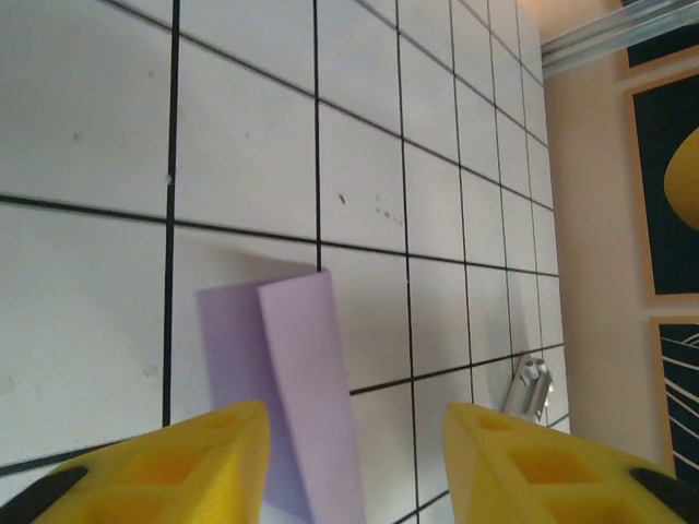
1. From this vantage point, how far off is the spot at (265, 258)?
0.250 m
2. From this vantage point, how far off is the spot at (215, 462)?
0.066 m
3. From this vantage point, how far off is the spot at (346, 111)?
0.316 m
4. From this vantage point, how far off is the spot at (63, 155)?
0.179 m
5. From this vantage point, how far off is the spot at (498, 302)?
0.479 m
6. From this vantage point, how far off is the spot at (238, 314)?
0.234 m
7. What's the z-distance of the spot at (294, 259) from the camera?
0.266 m
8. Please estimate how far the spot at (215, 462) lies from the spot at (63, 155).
0.168 m
